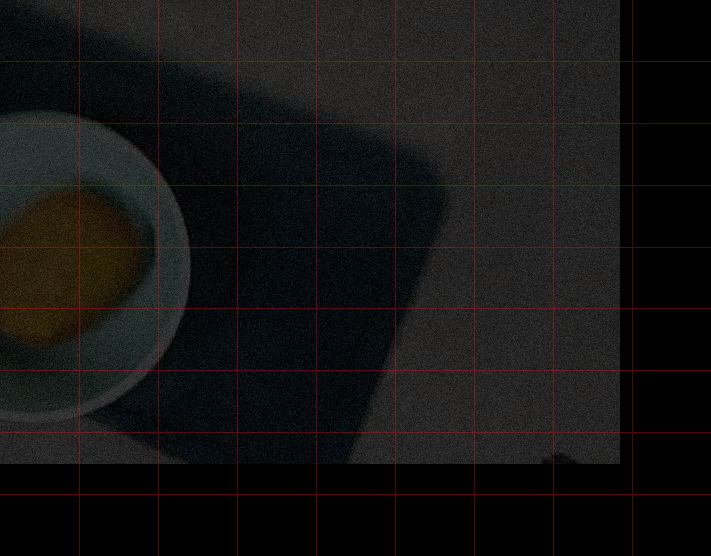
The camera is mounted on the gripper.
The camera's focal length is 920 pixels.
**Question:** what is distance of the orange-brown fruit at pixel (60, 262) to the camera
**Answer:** 0.360m.

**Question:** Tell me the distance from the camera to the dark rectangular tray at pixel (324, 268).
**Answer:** 0.409m.

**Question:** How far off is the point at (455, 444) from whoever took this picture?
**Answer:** 0.400m.

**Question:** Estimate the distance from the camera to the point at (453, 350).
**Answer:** 0.408m.

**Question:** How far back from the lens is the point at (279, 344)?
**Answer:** 0.402m.

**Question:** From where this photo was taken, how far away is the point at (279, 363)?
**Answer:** 0.400m.

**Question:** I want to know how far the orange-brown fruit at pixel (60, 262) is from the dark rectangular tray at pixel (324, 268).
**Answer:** 0.116m.

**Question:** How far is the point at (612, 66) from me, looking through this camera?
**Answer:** 0.434m.

